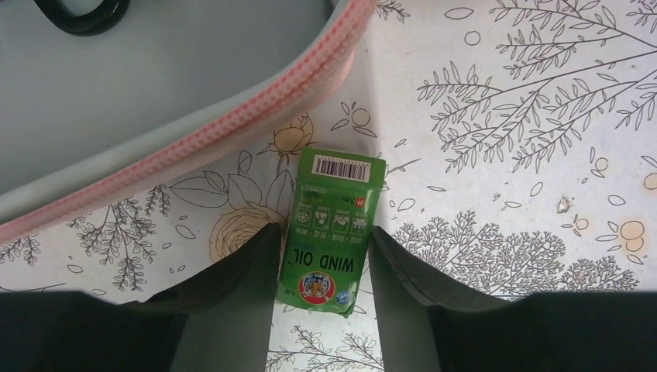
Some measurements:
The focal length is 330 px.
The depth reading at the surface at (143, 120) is 13 centimetres.
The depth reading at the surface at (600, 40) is 14 centimetres.
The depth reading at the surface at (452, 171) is 15 centimetres.
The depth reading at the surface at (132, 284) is 16 centimetres.
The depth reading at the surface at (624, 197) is 15 centimetres.
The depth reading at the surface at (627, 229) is 16 centimetres.
